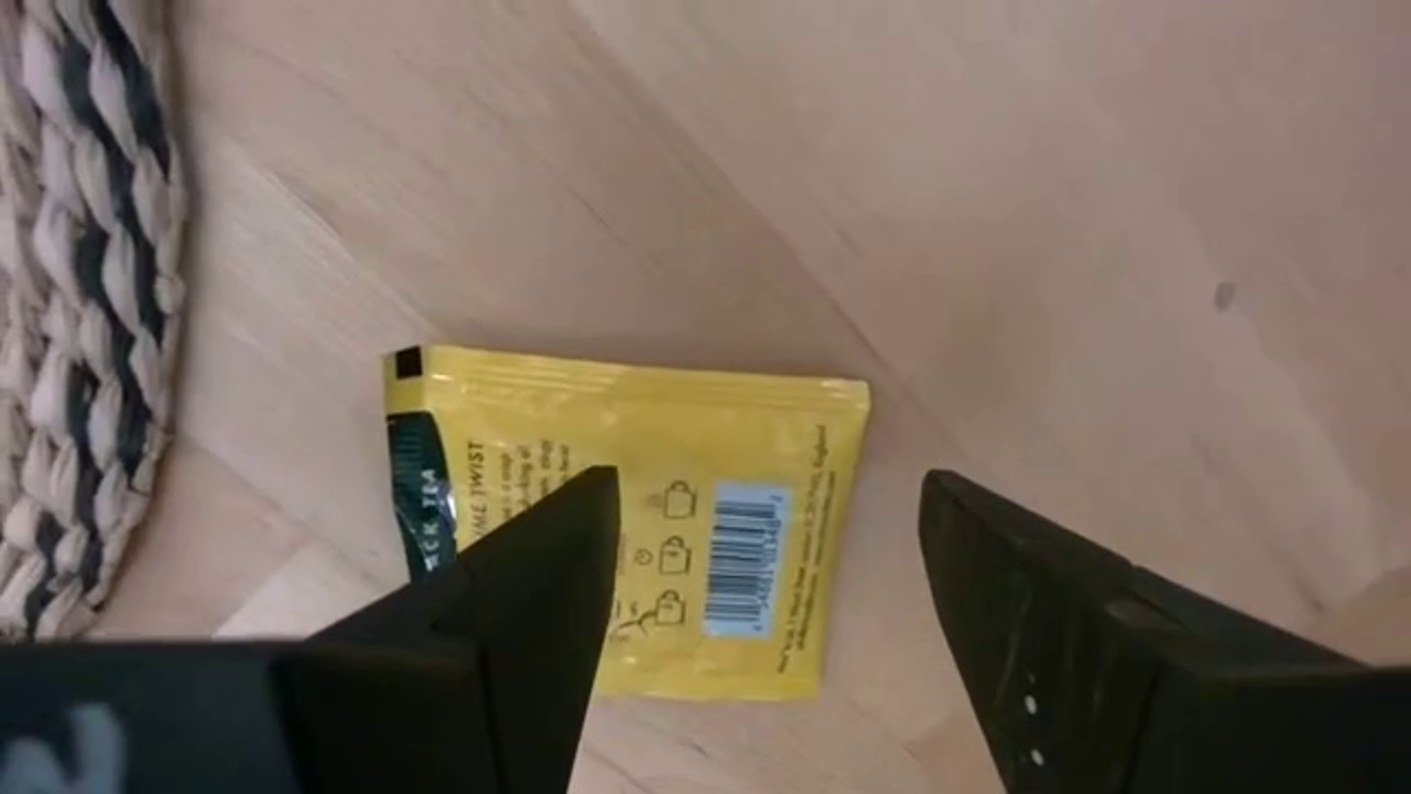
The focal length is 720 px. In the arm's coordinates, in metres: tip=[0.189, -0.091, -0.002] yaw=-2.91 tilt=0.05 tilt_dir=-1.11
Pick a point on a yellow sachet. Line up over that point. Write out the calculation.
Yellow sachet: at (728, 444)
Where the gripper would land: (764, 485)
Offset right in the image ≈ -0.006 m
Offset up in the image ≈ 0.008 m
Image right, in the arm's axes = (cos(yaw), sin(yaw)) = (cos(-2.91), sin(-2.91)) = (-0.973, -0.230)
Image up, in the arm's axes = (-sin(yaw), cos(yaw)) = (0.230, -0.973)
Move = offset right × image right + offset up × image up = -0.006 × (-0.973, -0.230) + 0.008 × (0.230, -0.973) = (0.008, -0.006) m
Target = tip + move = (0.189, -0.091) + (0.008, -0.006) = (0.197, -0.097) m
Distance to move = √(0.008² + (-0.006)²) = 0.010 m
Lined up to begin with (within 0.02 m)? 0.010 < 0.02, so yes
